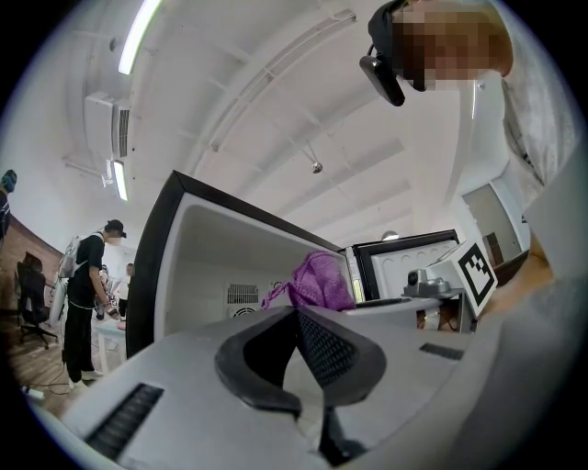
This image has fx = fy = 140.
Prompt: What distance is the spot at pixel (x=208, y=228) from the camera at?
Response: 16.4 cm

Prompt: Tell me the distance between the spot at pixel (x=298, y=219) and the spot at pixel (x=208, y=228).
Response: 424.7 cm

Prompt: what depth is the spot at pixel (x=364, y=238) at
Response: 477.0 cm

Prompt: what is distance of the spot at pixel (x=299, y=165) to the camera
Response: 281.0 cm

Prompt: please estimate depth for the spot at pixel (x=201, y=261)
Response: 26.8 cm

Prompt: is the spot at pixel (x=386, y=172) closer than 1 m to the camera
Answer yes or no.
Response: no

